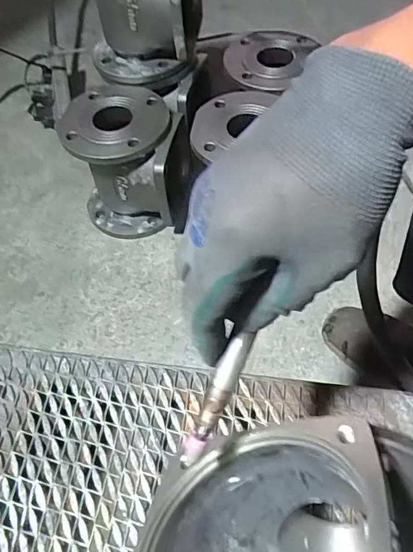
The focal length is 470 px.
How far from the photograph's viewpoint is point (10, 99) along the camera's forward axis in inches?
42.13

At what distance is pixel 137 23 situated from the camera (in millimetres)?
713

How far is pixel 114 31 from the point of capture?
2.473 feet

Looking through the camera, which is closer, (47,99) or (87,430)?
(87,430)

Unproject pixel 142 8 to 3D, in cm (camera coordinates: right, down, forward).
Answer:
(-9.2, -38.4, 68.7)

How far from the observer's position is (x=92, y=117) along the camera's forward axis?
0.72 m

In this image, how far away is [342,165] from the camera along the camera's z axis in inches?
7.89

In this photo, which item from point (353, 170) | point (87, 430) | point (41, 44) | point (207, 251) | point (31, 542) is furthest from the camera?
point (41, 44)

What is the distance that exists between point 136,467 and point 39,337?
1.228ft

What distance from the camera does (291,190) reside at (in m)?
0.20

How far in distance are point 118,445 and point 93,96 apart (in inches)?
21.73

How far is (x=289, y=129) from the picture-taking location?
211 millimetres

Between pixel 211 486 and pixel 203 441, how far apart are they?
2.61 inches

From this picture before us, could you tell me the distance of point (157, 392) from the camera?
19.89 inches

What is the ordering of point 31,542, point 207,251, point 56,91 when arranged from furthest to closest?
point 56,91
point 31,542
point 207,251

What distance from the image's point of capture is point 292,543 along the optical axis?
0.36 meters

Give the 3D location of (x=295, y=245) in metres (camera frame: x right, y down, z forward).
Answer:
(0.040, -0.014, 0.211)

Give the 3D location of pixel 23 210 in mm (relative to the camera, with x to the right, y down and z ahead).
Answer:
(-351, -126, 915)

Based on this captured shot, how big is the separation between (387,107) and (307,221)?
57mm

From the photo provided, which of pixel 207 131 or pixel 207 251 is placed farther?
pixel 207 131

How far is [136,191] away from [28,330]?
0.29 metres

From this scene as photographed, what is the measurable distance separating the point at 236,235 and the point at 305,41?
692mm
